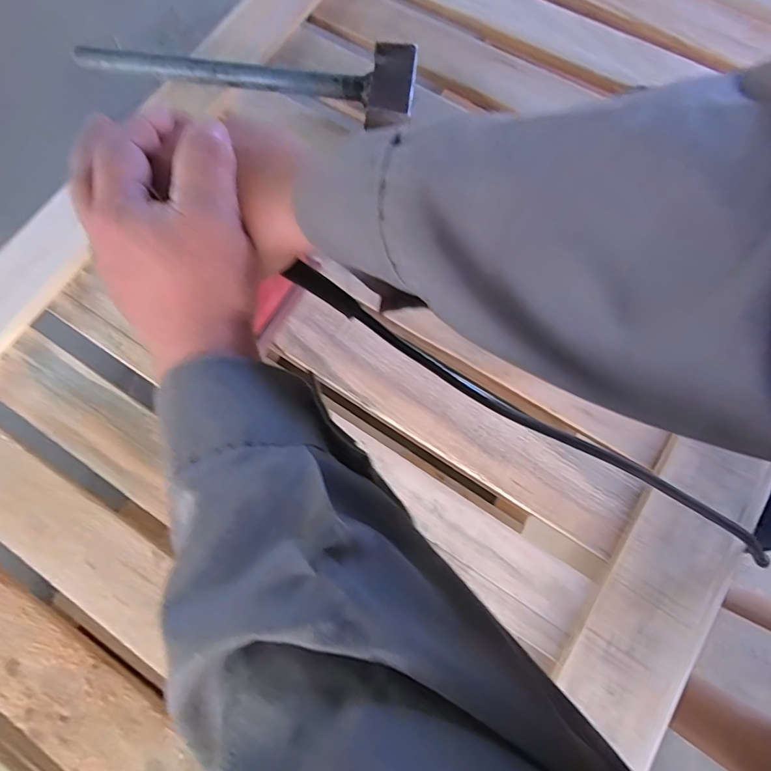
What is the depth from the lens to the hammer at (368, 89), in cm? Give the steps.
Opposite edges: (74, 59), (418, 55)
Actual size parallel to the image plane ≈ 32.7 cm
Apparent size = √((418 − 74)² + (59 − 55)²) = 344 px
Focal length ≈ 490 px
Depth = focal length × actual size / apparent size = 490 × 32.7 / 344 = 46.6 cm
